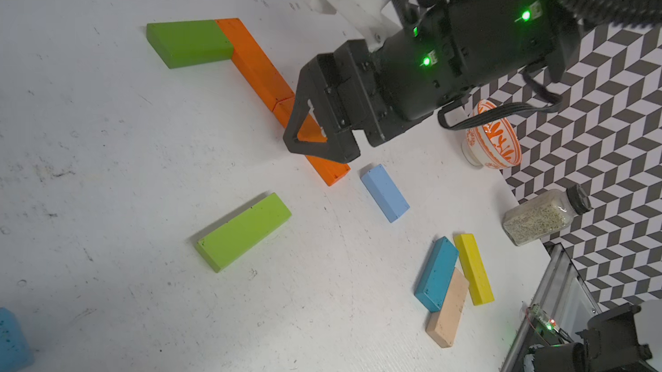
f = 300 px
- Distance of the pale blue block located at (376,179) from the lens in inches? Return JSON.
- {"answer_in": 13.5}
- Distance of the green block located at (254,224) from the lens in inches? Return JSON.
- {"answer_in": 9.5}
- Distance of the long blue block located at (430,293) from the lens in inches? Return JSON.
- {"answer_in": 12.9}
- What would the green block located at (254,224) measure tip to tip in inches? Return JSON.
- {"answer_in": 3.0}
